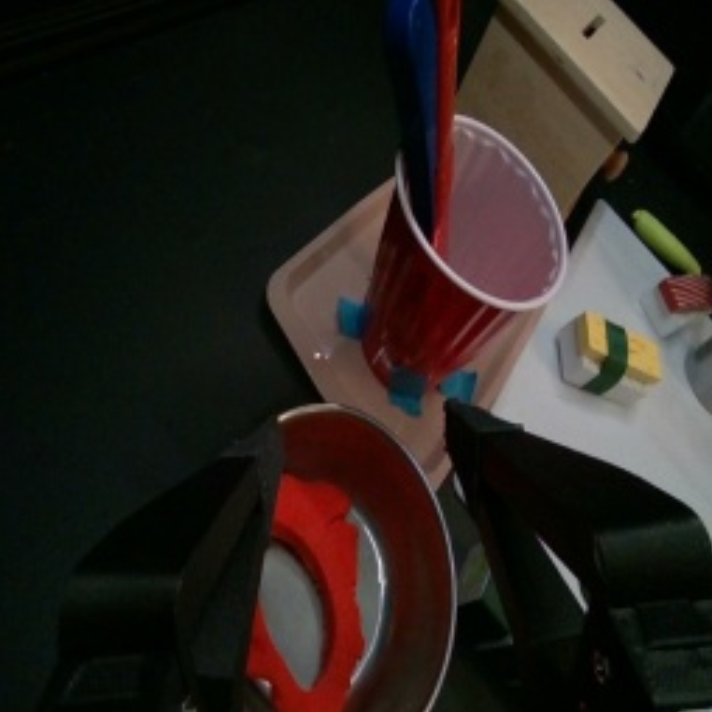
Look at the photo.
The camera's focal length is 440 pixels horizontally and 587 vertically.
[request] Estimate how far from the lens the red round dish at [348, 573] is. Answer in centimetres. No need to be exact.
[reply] 23 cm
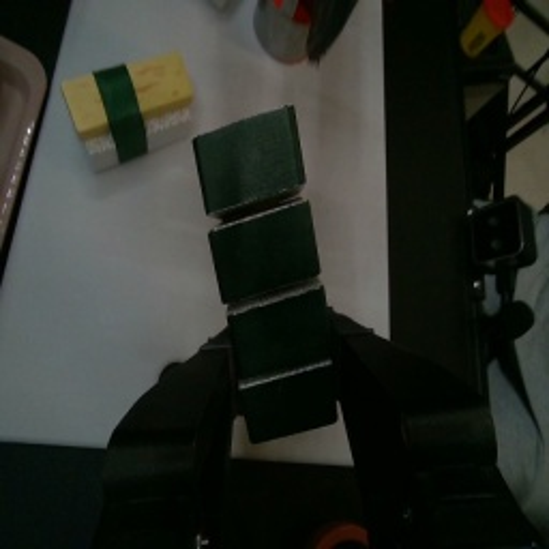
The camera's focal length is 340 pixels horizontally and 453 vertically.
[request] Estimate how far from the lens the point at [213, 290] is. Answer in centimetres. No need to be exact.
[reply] 25 cm
